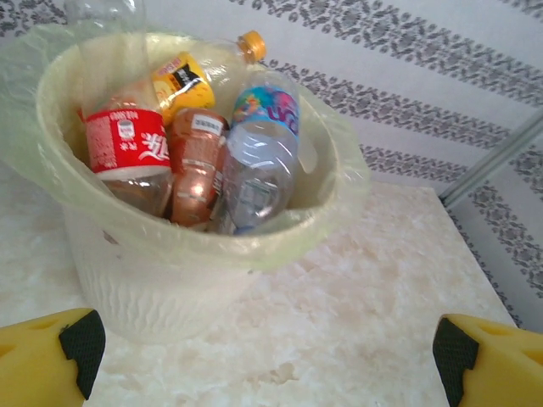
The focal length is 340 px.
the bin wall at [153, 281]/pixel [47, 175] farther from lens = the bin wall at [153, 281]
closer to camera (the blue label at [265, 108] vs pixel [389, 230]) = the blue label at [265, 108]
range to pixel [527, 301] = 782 mm
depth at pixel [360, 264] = 670 mm
